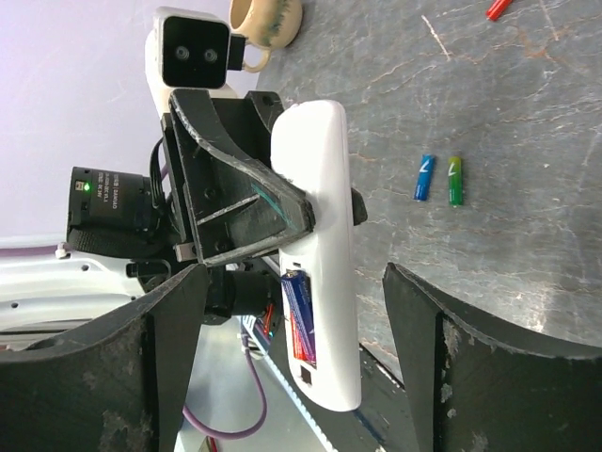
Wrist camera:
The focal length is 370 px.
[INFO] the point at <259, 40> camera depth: 53.9 cm.
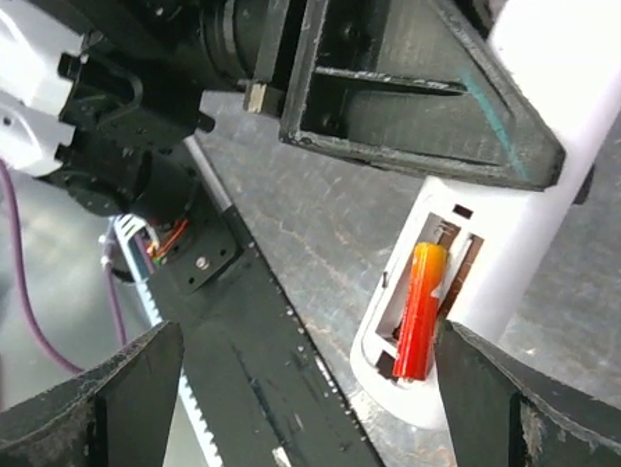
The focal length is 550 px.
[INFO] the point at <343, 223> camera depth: 43.9 cm.
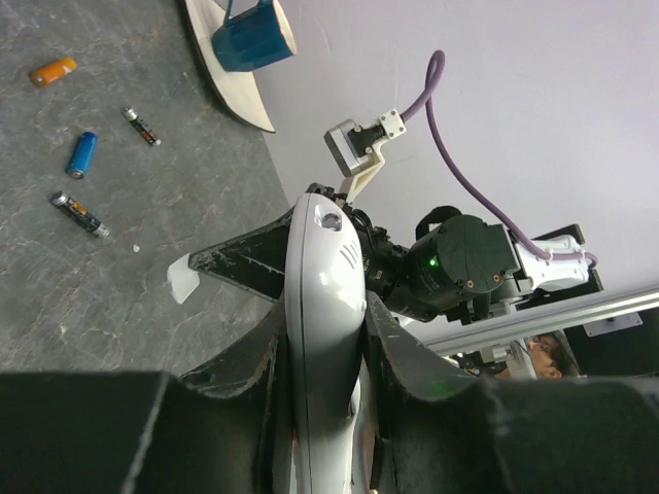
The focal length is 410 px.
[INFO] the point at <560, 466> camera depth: 3.0 cm.
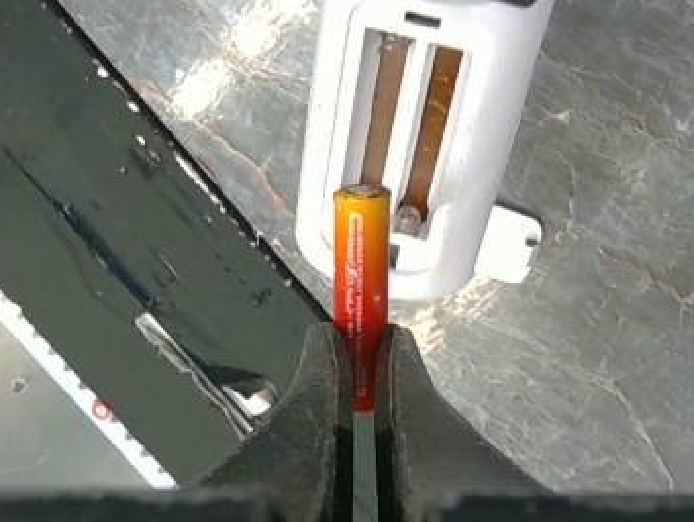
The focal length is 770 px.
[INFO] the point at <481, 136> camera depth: 15.5 cm.
